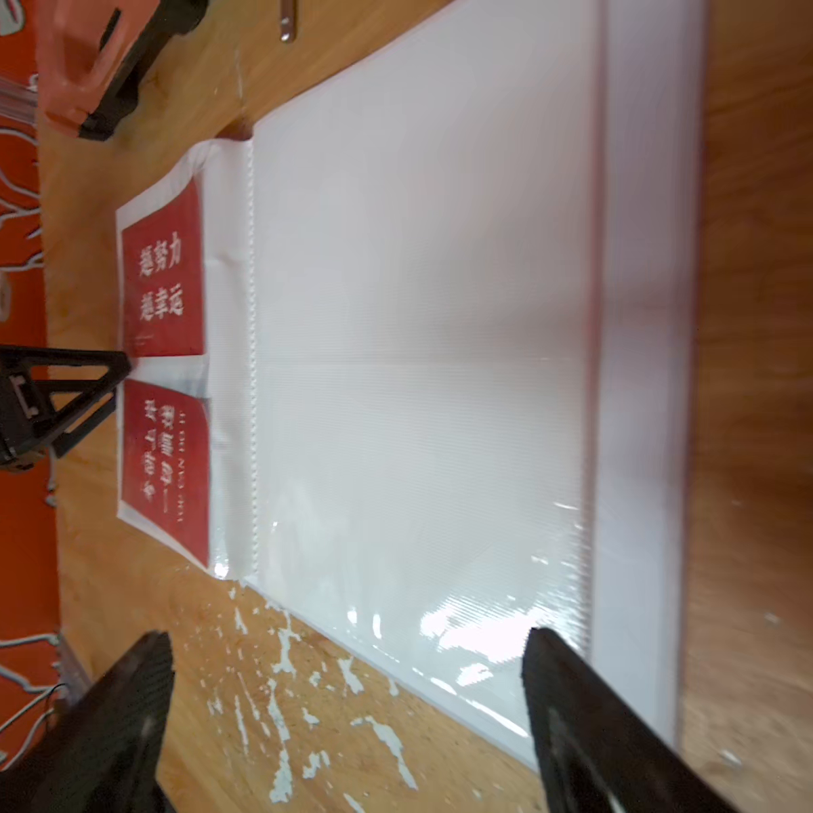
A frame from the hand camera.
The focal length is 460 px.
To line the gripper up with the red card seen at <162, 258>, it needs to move 0.148 metres left.
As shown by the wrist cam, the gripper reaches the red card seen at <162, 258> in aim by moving up.
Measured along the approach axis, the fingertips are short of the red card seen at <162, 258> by 0.294 metres.
